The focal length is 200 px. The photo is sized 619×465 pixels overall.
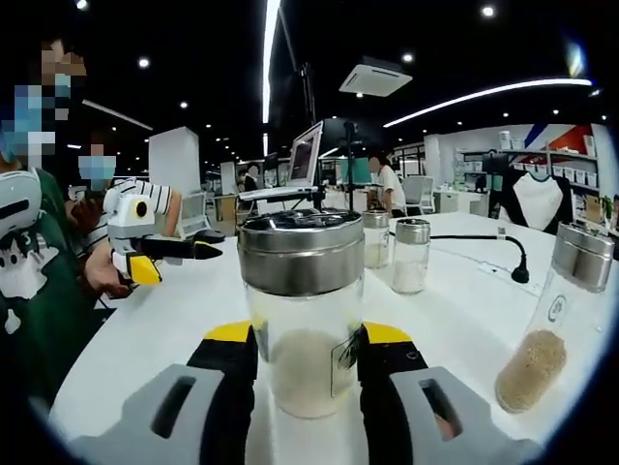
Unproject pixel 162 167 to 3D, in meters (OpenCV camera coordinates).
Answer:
(-2.671, -1.184, 2.896)

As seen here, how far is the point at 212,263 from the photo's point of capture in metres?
0.370

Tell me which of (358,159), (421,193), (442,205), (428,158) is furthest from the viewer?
(428,158)

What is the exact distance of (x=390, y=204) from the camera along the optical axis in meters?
2.126

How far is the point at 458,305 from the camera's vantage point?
17.9 centimetres

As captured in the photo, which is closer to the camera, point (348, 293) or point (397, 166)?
point (348, 293)

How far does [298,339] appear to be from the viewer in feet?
0.226

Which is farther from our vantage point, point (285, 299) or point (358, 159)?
point (358, 159)

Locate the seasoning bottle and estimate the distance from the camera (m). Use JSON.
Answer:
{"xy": [302, 320], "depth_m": 0.067}

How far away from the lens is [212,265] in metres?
0.358

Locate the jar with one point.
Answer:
[549,325]

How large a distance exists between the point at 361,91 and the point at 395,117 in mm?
1677

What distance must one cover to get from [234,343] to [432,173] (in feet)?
20.396

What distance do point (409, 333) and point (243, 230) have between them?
17.8 centimetres

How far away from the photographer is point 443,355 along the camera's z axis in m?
0.120

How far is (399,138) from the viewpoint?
4.907m

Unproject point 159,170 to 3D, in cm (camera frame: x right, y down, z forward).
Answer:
(-272.1, -111.2, 288.0)

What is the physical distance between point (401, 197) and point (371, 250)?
2.105 metres

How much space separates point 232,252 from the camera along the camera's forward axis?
1.433 feet
